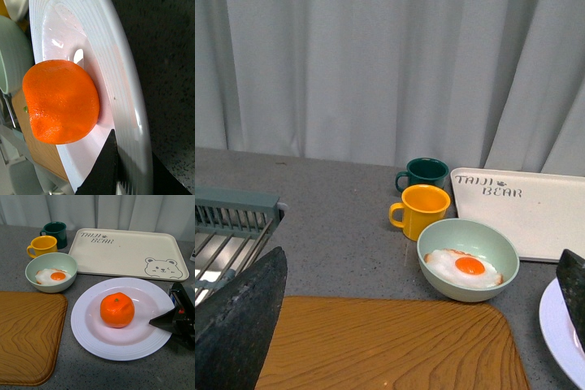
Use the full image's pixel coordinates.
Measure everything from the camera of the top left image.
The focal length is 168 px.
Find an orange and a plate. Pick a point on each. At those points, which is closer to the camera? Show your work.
Orange: pixel (61, 100), depth ≈ 12.5 cm
Plate: pixel (109, 69), depth ≈ 6.9 cm
Compare the depths: 6.9 < 12.5
Closer: plate
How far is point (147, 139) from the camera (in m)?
0.060
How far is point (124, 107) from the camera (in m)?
0.066
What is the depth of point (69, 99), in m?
0.127
